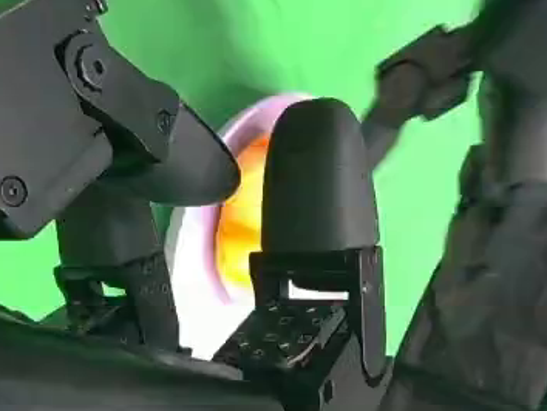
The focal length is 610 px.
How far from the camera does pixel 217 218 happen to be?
0.320m

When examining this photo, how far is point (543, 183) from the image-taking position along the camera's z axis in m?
0.214

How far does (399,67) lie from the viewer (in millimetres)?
250

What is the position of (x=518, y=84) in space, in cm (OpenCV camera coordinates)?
(8.0, -4.0, 19.9)

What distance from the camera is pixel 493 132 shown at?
0.218 meters

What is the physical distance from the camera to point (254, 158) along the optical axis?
31.8cm

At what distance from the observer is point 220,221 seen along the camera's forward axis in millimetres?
318

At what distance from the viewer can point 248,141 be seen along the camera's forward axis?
0.325 meters

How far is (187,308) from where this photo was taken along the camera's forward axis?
0.317m

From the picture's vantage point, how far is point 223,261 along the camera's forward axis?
0.320m
